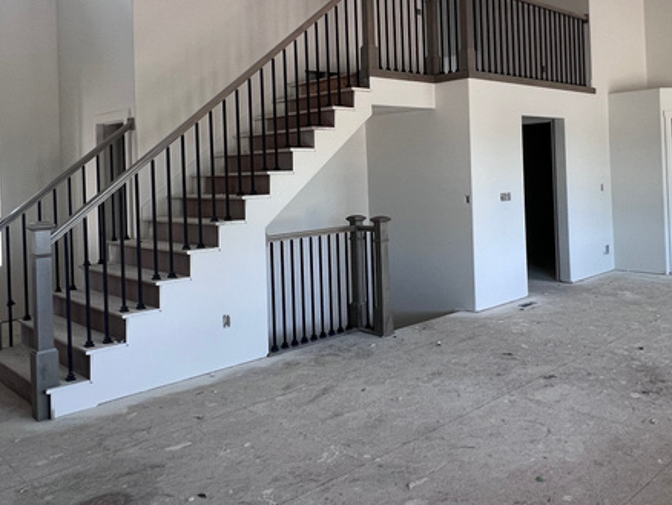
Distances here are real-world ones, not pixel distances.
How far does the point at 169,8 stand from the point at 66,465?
4.27 m

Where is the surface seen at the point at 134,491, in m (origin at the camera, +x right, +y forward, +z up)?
(-0.89, 3.51, -1.09)

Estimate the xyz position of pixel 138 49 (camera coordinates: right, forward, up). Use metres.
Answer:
(-1.78, 6.27, 1.93)

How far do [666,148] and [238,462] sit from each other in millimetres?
6514

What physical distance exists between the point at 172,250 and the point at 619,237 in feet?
19.2

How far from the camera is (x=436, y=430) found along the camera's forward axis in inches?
151

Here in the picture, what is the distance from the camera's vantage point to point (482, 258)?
666 centimetres

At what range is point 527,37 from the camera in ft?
23.7

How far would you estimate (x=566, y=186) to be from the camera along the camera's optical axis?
7630 mm

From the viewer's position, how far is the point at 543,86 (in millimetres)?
7117

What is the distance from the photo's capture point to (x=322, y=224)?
7.49 m

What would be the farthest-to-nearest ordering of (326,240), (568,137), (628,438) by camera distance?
(568,137)
(326,240)
(628,438)

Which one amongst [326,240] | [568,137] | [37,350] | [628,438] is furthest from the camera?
[568,137]

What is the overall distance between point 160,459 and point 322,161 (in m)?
2.67

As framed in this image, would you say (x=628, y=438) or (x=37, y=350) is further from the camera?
(x=37, y=350)

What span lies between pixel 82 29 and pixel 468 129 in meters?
4.24

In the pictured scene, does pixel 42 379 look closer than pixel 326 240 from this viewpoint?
Yes

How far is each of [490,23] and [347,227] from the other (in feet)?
9.81

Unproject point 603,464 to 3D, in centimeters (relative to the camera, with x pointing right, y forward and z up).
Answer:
(134, 322, -103)

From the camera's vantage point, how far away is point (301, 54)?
23.6ft

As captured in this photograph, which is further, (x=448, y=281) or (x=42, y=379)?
(x=448, y=281)

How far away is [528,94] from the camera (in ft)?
22.8

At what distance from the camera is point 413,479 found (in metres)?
3.31
